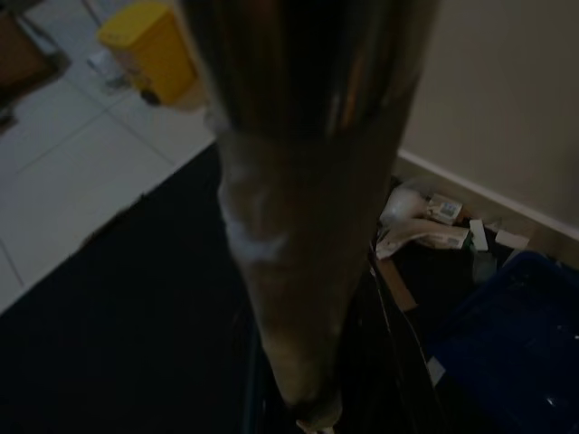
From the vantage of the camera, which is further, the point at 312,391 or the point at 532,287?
the point at 532,287

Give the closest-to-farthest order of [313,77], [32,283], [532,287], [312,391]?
[313,77], [312,391], [532,287], [32,283]

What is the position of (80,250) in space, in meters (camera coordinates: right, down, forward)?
(-0.577, 0.104, 1.014)

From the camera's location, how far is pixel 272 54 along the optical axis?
0.041 metres

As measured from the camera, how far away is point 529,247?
29.15 inches

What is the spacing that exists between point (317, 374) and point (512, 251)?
2.693 feet

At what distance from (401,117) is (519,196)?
764mm

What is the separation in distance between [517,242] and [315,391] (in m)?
0.817

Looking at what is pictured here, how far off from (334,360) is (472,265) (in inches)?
31.07

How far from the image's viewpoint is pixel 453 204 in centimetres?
80.7

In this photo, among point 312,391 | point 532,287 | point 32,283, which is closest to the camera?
point 312,391

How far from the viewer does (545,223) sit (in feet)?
2.249

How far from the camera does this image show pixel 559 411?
60.3 centimetres

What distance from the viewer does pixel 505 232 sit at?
76.1 cm

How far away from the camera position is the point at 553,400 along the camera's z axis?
24.15 inches

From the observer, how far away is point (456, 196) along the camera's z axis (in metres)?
0.806

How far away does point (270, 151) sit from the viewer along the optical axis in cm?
4.8

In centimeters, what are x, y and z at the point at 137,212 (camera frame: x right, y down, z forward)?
(-43.7, -0.1, 105.7)

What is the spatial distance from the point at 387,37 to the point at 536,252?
85.5cm

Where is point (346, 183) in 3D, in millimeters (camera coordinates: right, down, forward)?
(8, -4, 52)

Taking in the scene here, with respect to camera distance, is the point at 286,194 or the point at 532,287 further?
the point at 532,287

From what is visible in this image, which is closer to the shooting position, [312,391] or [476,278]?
[312,391]

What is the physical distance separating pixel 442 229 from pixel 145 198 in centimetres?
80.8
